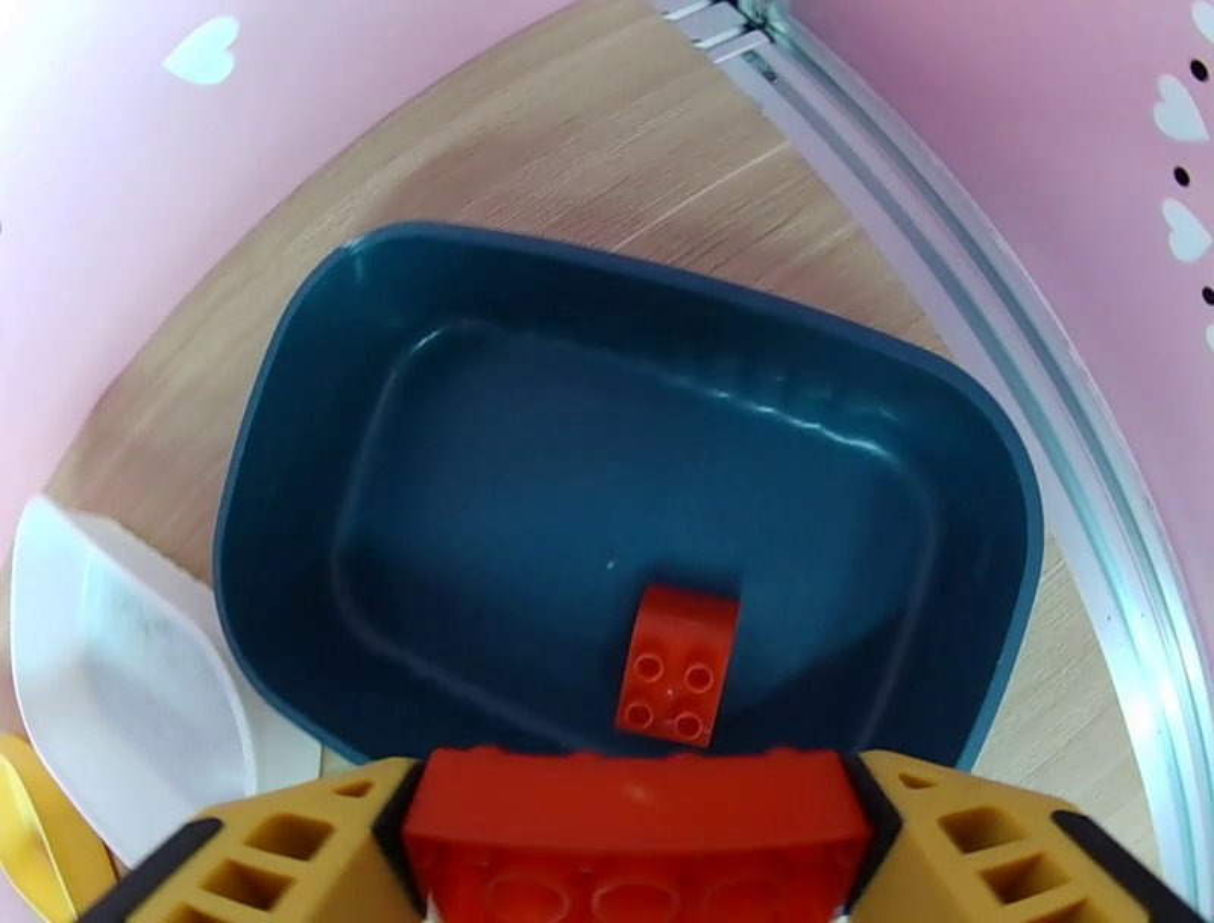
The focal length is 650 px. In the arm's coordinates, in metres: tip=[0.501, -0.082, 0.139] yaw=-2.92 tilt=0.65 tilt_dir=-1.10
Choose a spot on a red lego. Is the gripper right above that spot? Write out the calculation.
Red lego: pixel (638, 806)
Where the gripper would land: (640, 797)
Error right in the picture ≈ 0.002 m
Error up in the picture ≈ 0.006 m
Picture right, in the arm's axes = (cos(yaw), sin(yaw)) = (cos(-2.92), sin(-2.92)) = (-0.976, -0.220)
Picture up, in the arm's axes = (-sin(yaw), cos(yaw)) = (0.220, -0.976)
Move = error right * picture right + error up * picture up = 0.002 * (-0.976, -0.220) + 0.006 * (0.220, -0.976) = (-0.001, -0.006) m
New position = tip + move = (0.501, -0.082) + (-0.001, -0.006) = (0.500, -0.088) m
Length of the move = sqrt((-0.001)^2 + (-0.006)^2) = 0.006 m
Lined up (within 0.02 m)? 0.006 < 0.02, so yes
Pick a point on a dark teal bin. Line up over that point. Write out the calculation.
Dark teal bin: pixel (304, 501)
Where the gripper would land: (640, 797)
Error right in the picture ≈ -0.144 m
Error up in the picture ≈ 0.061 m
Picture right, in the arm's axes = (cos(yaw), sin(yaw)) = (cos(-2.92), sin(-2.92)) = (-0.976, -0.220)
Picture up, in the arm's axes = (-sin(yaw), cos(yaw)) = (0.220, -0.976)
Move = error right * picture right + error up * picture up = -0.144 * (-0.976, -0.220) + 0.061 * (0.220, -0.976) = (0.154, -0.028) m
New position = tip + move = (0.501, -0.082) + (0.154, -0.028) = (0.655, -0.110) m
Length of the move = sqrt(0.154^2 + (-0.028)^2) = 0.157 m
Lined up to begin with (within 0.02 m)? 0.157 >= 0.02, so no
